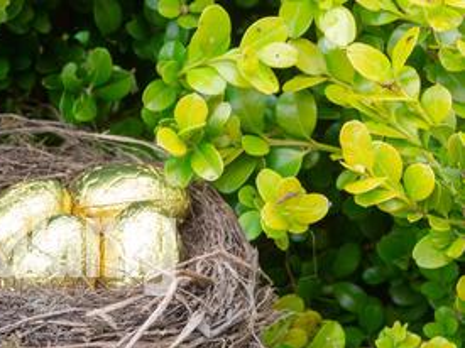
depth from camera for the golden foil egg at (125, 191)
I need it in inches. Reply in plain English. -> The image puts the golden foil egg at (125, 191) at a depth of 23 inches.
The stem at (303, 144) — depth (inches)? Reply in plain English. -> The stem at (303, 144) lies at roughly 22 inches from the camera.
